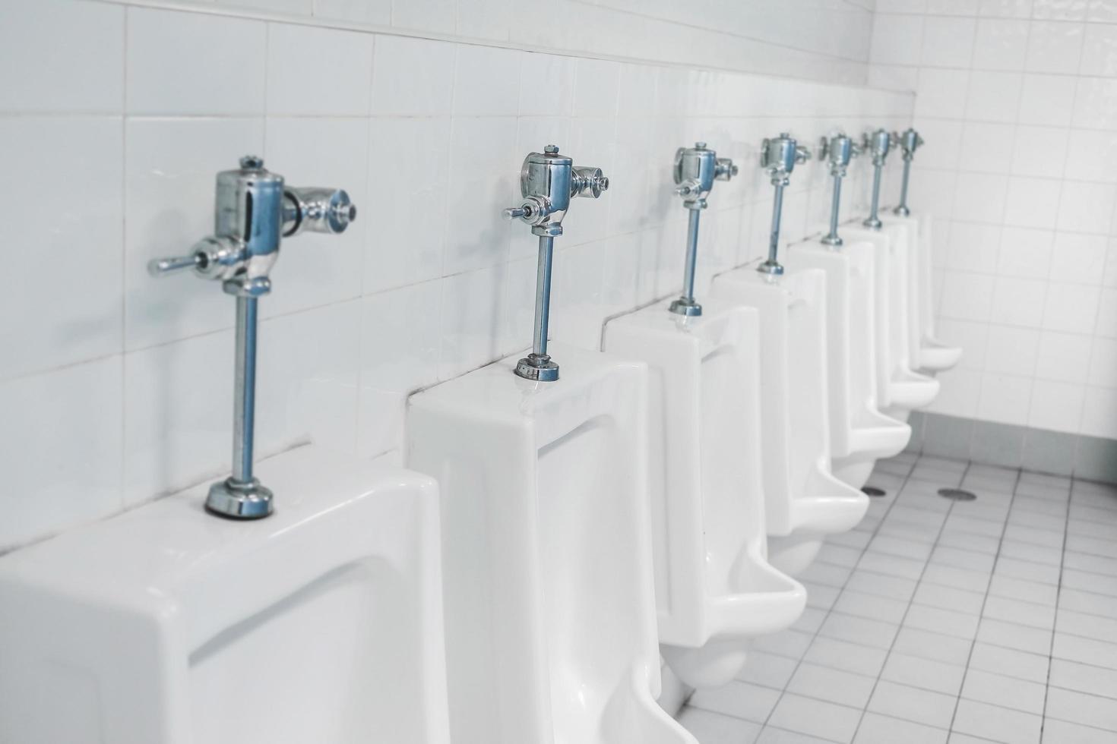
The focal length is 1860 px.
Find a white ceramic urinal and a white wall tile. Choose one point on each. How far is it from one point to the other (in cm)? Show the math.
White ceramic urinal: at (708, 489), depth: about 293.1 cm
White wall tile: at (175, 221), depth: about 177.5 cm
Offset in the image plane: about 68.5 cm
Depth offset = 293.1 - 177.5 = 115.6 cm
Total distance = sqrt(offset in the image plane^2 + depth offset^2) = sqrt(68.5^2 + 115.6^2) = 134.4 cm
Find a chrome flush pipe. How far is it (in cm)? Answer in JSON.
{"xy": [248, 279], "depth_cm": 173.2}
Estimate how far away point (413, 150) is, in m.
2.08
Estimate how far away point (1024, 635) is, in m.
3.73
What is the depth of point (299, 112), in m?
1.90
